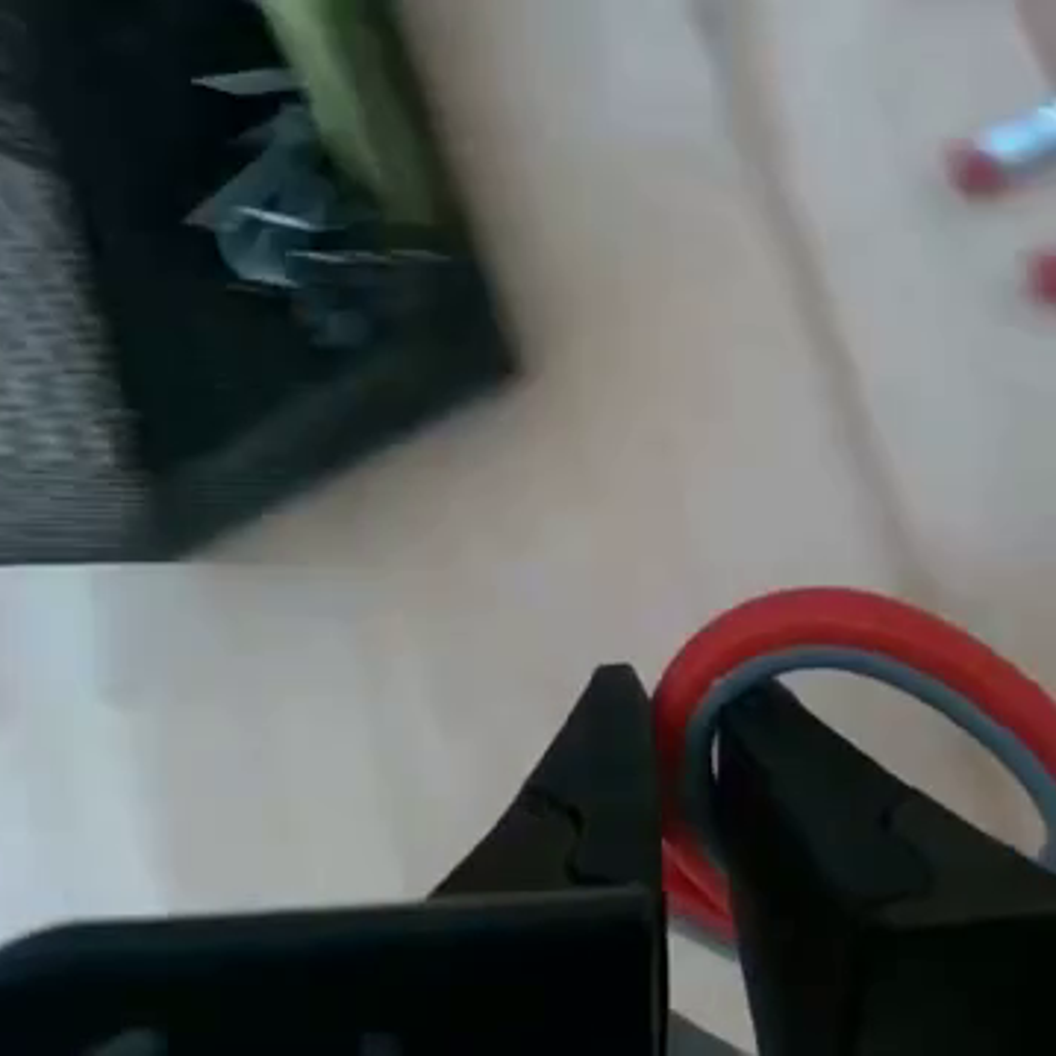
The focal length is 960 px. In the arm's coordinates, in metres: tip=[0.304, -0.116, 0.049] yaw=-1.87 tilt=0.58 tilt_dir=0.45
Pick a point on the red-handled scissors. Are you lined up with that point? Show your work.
Red-handled scissors: pixel (857, 630)
Spot straight below the gripper: (806, 664)
Gap right in the image: about 0.018 m
Gap up in the image: about 0.009 m
Image right, in the arm's axes = (cos(yaw), sin(yaw)) = (cos(-1.87), sin(-1.87)) = (-0.295, -0.956)
Image up, in the arm's axes = (-sin(yaw), cos(yaw)) = (0.956, -0.295)
Move = gap right * image right + gap up * image up = 0.018 * (-0.295, -0.956) + 0.009 * (0.956, -0.295) = (0.003, -0.020) m
New position = tip + move = (0.304, -0.116) + (0.003, -0.020) = (0.307, -0.136) m
Length of the move = sqrt(0.003^2 + (-0.020)^2) = 0.02022 m
Lined up (within 0.02 m)? 0.02022 >= 0.02, so no
